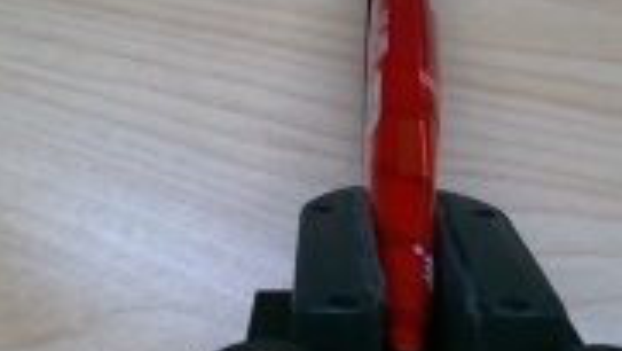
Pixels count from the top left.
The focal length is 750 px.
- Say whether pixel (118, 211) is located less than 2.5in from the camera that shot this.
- nope
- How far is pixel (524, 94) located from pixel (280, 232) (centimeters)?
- roughly 6.1cm
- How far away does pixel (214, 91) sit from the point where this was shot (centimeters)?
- It's 16.0cm away.
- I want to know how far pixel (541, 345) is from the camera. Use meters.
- I'd estimate 0.075m.
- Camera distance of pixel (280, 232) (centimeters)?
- Roughly 14.1cm.
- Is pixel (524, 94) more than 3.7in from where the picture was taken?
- yep
